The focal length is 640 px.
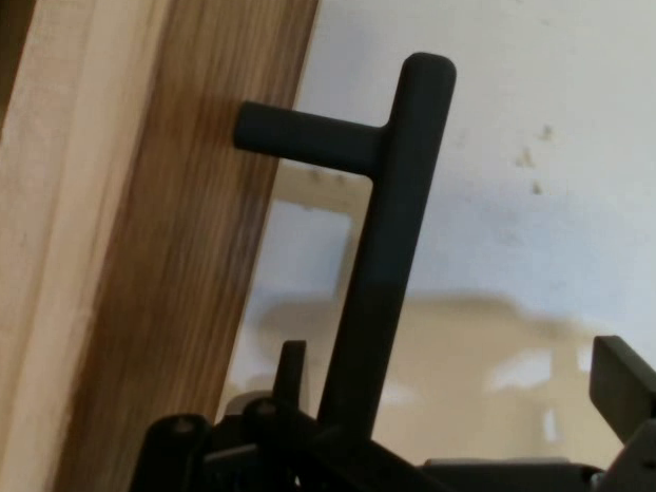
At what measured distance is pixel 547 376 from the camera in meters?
0.226

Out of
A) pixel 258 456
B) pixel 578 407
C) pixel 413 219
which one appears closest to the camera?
pixel 258 456

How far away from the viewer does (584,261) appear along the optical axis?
0.744 ft

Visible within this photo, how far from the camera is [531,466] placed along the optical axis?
0.355 ft

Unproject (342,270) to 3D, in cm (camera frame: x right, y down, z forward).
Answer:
(0.5, 0.9, 24.1)

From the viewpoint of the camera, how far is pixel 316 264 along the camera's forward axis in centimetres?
24.2

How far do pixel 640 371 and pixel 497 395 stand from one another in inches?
3.44

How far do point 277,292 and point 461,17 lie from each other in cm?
12.6

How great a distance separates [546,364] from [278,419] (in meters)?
0.136

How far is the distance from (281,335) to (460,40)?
0.428 feet

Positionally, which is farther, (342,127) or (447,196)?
(447,196)

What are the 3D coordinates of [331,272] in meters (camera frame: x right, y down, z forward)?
(0.001, 0.010, 0.241)

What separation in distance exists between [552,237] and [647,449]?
0.131 meters

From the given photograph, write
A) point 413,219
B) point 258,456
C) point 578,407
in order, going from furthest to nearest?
point 578,407 → point 413,219 → point 258,456

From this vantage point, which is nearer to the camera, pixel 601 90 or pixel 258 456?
pixel 258 456

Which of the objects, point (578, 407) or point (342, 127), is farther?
point (578, 407)

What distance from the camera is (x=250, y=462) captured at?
11.7 centimetres

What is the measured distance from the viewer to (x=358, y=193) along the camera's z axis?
243 mm

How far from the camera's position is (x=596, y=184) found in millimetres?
229

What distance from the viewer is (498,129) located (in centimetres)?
23.7

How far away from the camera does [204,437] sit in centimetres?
11.7

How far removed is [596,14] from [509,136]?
54 millimetres

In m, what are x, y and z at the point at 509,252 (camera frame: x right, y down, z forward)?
(0.066, 0.002, 0.231)
